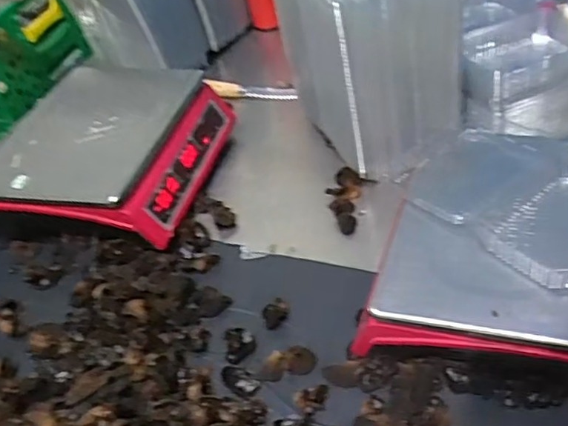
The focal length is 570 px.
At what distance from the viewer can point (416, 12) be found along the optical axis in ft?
2.304

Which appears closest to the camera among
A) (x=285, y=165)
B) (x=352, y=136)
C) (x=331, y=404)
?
(x=331, y=404)

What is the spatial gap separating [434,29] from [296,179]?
0.285 metres

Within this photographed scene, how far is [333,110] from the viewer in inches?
34.83

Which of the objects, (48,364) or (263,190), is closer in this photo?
(48,364)

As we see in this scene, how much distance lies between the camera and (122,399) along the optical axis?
23.89 inches

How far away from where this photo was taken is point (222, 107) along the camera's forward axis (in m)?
1.000

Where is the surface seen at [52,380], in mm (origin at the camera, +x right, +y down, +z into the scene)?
(-259, 195, 681)

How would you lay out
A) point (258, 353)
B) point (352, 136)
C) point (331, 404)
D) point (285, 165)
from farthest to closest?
point (285, 165) → point (352, 136) → point (258, 353) → point (331, 404)

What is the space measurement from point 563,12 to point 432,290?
0.536 meters

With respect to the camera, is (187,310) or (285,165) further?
(285,165)

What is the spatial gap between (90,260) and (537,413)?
0.620 metres

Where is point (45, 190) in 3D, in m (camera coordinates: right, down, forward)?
(-0.295, -0.021, 0.807)

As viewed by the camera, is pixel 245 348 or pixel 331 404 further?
pixel 245 348

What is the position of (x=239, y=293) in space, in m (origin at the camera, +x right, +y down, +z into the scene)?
(-0.053, 0.104, 0.732)

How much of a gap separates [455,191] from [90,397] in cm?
44.1

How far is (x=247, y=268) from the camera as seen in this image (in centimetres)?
76.8

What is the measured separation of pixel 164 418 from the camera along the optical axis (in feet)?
1.860

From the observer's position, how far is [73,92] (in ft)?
3.734

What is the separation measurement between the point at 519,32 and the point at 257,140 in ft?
1.455

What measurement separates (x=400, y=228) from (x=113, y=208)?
37.1cm

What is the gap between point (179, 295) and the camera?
722 millimetres

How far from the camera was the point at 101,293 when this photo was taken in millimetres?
752
